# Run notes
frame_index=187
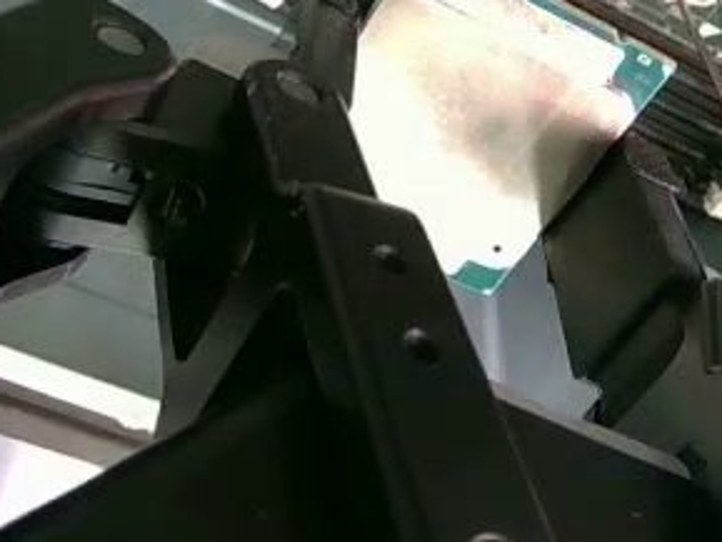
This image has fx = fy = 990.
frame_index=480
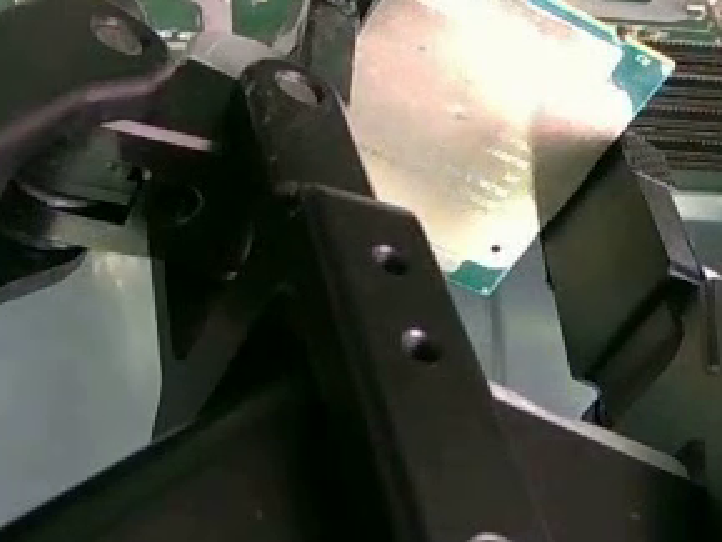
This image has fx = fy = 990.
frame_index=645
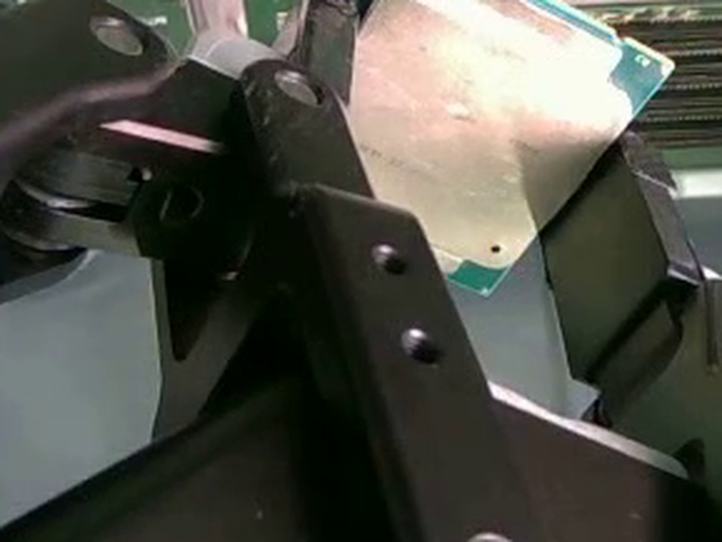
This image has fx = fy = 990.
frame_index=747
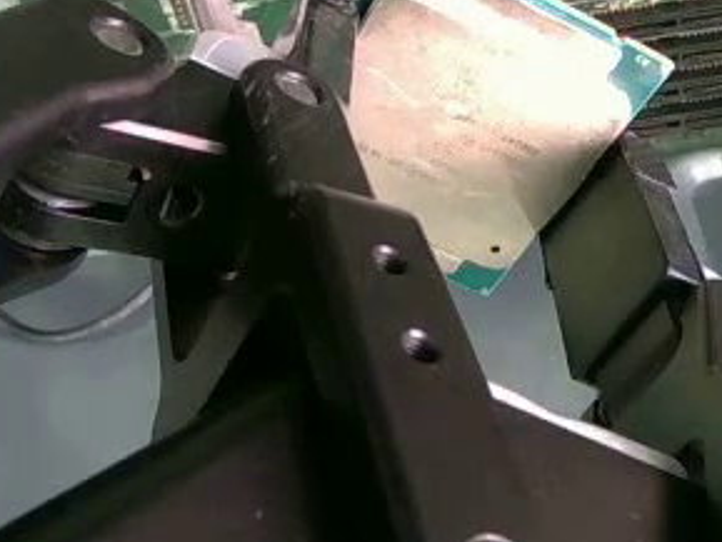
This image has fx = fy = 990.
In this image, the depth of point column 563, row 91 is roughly 14.4 centimeters.
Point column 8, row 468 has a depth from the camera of 23.7 centimeters.
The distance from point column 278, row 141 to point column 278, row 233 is 1.3 centimeters.
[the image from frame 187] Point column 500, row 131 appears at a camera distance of 15.1 centimeters.
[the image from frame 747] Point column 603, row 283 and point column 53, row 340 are 17.5 centimeters apart.
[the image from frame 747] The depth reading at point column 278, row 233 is 9.8 centimeters.
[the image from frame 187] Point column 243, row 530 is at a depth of 7.2 centimeters.
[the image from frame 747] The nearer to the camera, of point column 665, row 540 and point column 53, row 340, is point column 665, row 540.
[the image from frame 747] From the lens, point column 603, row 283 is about 14.0 centimeters away.
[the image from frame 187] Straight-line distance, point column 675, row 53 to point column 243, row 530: 23.6 centimeters.
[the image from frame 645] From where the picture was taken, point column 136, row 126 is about 10.8 centimeters away.
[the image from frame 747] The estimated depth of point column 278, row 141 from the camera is 10.6 centimeters.
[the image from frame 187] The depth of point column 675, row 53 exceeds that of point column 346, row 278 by 18.5 centimeters.
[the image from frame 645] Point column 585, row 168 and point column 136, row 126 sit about 7.7 centimeters from each other.
